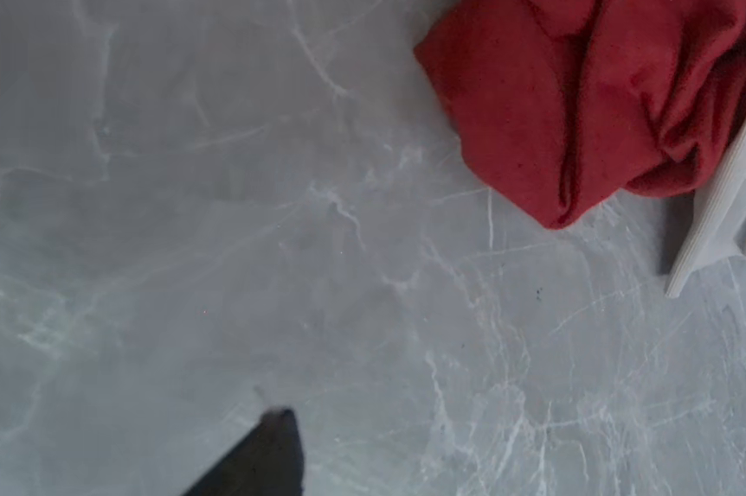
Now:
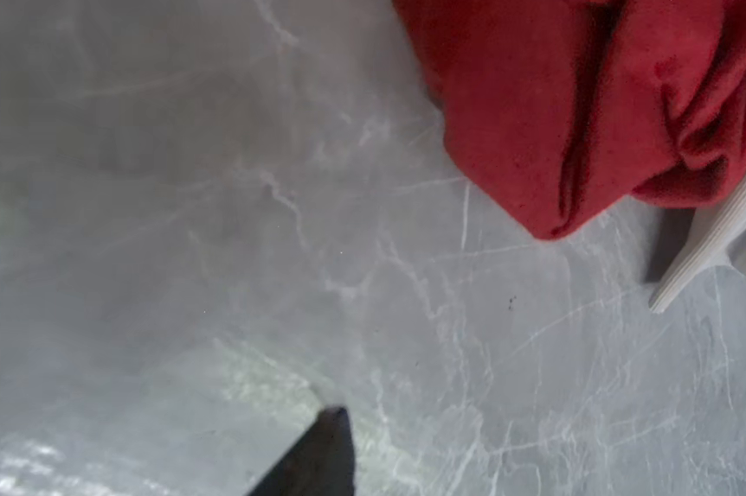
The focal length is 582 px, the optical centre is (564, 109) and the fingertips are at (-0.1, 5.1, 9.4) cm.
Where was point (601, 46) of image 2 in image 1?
[578, 66]
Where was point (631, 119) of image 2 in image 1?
[612, 121]
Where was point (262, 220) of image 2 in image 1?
[331, 230]
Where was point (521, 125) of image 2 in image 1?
[518, 132]
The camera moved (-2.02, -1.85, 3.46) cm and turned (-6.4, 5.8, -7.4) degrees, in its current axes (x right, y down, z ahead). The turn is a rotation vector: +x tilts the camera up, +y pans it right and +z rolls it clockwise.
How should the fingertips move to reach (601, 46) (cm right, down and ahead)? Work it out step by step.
In image 1: (578, 66)
Lens distortion: small
Without the rotation = (578, 66) rotated by (6.4, -5.8, 7.4) degrees = (529, -2)
Shift in x = 529 - 601 = -72 px
Pixels from centre = 529 - 564 = -35 px
Depth = (focal length * move right - pixels from centre * move ahead) / shift = (582 * (-2.02) - (-35) * 3.46) / (-72) = (-1175.64 - (-121.1)) / (-72) = -1054.54 / (-72) = 14.6 cm
Right of the camera = (x - centre x) * depth / focal length = (601 - 564) * 14.6 / 582 = 0.9 cm
Down from the camera = (y - centre y) * depth / focal length = (46 - 109) * 14.6 / 582 = -1.6 cm
From the fingertips = (right, down, depth) - fingertips = (0.9, -1.6, 14.6) - (-0.1, 5.1, 9.4) = (1.0, -6.7, 5.2) cm
Between the fingers? no
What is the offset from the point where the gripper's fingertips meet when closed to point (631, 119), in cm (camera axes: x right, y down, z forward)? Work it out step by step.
In image 1: (612, 121)
Lens distortion: small
Without the rotation = (612, 121) rotated by (6.4, -5.8, 7.4) degrees = (555, 58)
Shift in x = 555 - 631 = -76 px
Pixels from centre = 555 - 564 = -9 px
Depth = (focal length * move right - pixels from centre * move ahead) / shift = (582 * (-2.02) - (-9) * 3.46) / (-76) = (-1175.64 - (-31.14)) / (-76) = -1144.5 / (-76) = 15.1 cm
Right of the camera = (x - centre x) * depth / focal length = (631 - 564) * 15.1 / 582 = 1.7 cm
Down from the camera = (y - centre y) * depth / focal length = (119 - 109) * 15.1 / 582 = 0.3 cm
From the fingertips = (right, down, depth) - fingertips = (1.7, 0.3, 15.1) - (-0.1, 5.1, 9.4) = (1.8, -4.8, 5.7) cm
Between the fingers? no
